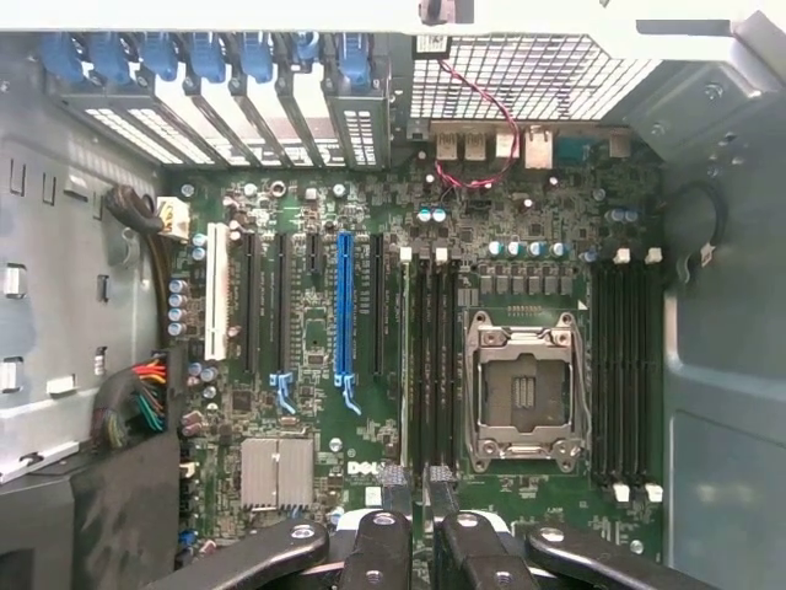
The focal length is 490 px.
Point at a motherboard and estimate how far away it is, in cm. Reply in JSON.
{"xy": [394, 316], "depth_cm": 31.7}
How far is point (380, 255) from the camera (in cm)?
31.1
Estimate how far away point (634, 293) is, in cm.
31.5
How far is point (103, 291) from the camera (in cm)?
25.9
